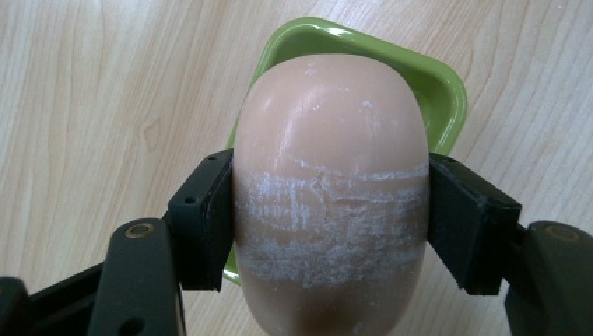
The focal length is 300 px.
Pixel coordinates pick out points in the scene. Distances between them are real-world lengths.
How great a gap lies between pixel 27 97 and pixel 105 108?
62mm

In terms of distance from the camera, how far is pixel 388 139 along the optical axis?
0.230ft

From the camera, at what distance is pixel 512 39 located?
0.148 meters

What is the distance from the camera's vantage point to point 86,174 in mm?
200

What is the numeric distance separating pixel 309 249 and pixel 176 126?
14.4cm

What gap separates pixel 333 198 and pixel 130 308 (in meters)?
0.043

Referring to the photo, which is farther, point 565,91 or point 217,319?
point 217,319

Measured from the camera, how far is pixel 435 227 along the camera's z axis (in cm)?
8.2

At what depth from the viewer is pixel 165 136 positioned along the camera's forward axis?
0.187 meters

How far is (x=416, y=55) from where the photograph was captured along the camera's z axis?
12.6 cm

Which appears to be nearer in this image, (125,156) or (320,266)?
(320,266)

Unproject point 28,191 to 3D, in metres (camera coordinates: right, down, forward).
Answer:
(-0.187, 0.016, 0.210)

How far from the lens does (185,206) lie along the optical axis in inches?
2.60

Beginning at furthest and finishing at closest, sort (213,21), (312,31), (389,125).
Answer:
(213,21), (312,31), (389,125)

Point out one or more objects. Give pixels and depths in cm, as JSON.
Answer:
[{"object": "pale pink oval soap bar", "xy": [329, 140], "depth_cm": 6.8}, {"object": "green soap dish", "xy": [435, 84], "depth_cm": 12.9}]

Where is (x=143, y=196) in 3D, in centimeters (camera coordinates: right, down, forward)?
(-9.8, 1.8, 19.2)

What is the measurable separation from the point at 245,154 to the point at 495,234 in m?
0.060

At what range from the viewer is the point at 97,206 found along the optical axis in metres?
0.200
